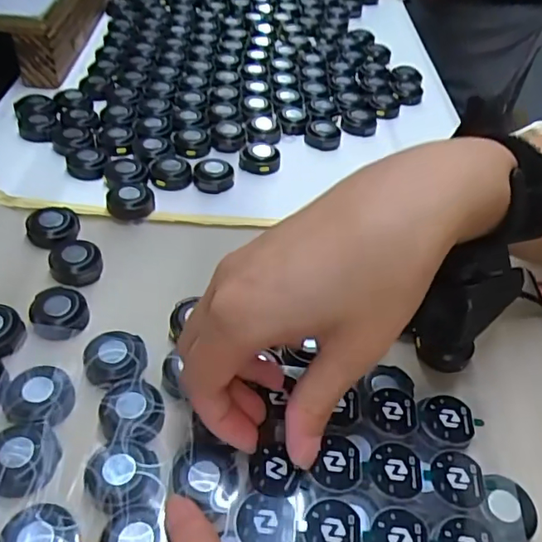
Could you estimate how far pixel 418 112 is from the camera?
0.48m

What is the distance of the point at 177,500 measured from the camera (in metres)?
0.21

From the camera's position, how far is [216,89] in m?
0.47

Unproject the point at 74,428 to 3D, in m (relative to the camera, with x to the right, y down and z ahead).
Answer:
(-0.093, 0.074, 0.250)

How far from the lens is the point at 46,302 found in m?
0.29

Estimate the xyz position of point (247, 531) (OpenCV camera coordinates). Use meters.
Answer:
(-0.009, 0.105, 0.212)

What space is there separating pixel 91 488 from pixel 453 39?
867 millimetres

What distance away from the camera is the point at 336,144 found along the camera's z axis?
42.4 cm

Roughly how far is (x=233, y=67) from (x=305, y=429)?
382 mm

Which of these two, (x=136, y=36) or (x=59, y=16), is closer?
(x=59, y=16)

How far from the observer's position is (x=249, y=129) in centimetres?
42.5

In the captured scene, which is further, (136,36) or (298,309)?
(136,36)

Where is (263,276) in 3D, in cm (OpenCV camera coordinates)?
(-0.3, 0.2, 19.0)

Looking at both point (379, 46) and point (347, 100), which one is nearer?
point (347, 100)

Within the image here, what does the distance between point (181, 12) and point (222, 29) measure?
0.187 feet

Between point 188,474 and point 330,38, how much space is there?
1.595ft

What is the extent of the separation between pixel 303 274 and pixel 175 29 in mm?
457

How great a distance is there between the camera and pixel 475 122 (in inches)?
37.91

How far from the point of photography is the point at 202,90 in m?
0.46

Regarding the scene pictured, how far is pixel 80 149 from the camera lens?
38.3 cm

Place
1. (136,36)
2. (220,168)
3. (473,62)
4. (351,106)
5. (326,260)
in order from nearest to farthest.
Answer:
(326,260)
(220,168)
(351,106)
(136,36)
(473,62)

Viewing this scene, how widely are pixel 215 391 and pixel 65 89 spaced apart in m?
0.34

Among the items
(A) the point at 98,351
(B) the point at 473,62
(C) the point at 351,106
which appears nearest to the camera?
(A) the point at 98,351
